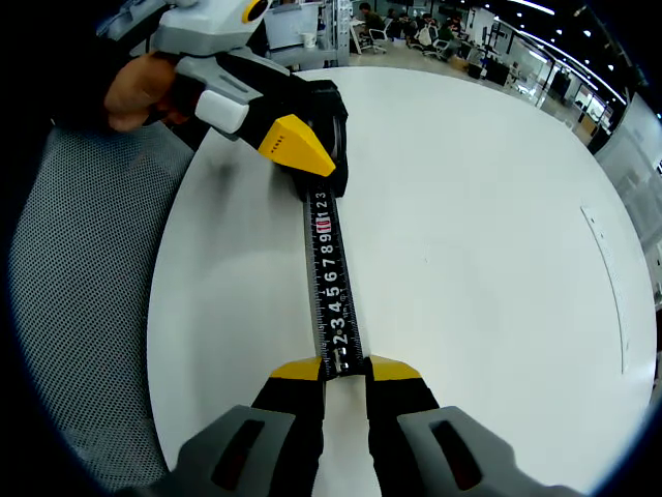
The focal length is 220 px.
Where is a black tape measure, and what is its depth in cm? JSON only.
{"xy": [334, 318], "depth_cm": 11.7}
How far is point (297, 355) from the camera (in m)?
0.128
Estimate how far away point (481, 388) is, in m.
0.109
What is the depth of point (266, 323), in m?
0.137
